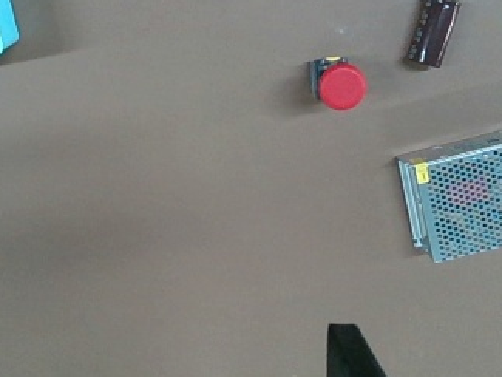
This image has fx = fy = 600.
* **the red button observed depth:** 49.4 cm
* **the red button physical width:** 4.0 cm
